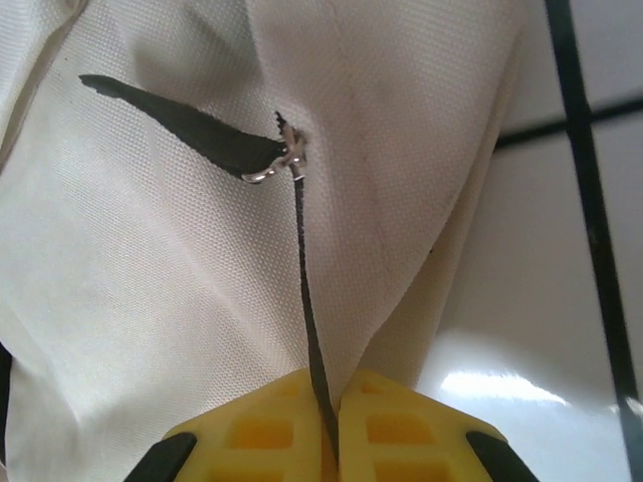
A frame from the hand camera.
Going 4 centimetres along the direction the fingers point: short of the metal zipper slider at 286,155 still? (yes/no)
No
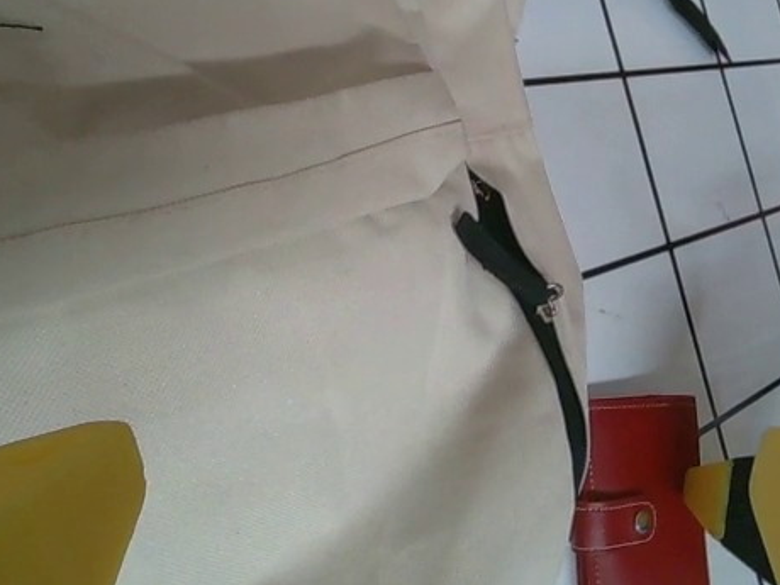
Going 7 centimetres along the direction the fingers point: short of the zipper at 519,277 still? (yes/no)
Yes
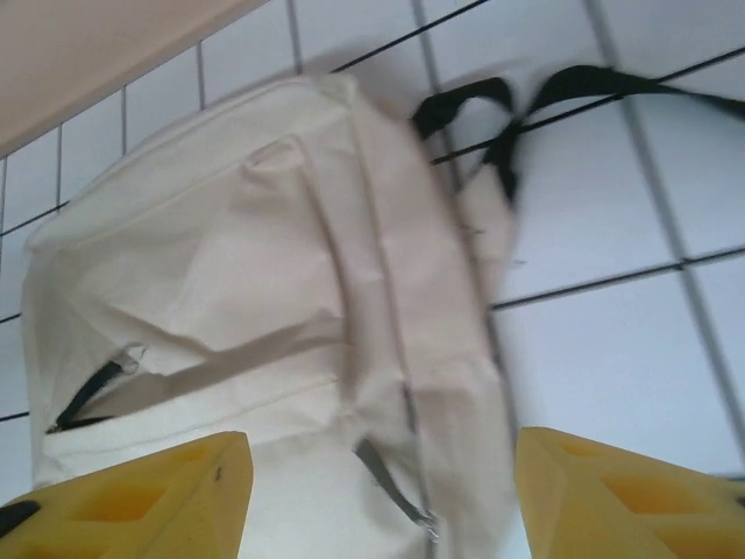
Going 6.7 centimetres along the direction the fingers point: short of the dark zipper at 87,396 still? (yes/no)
Yes
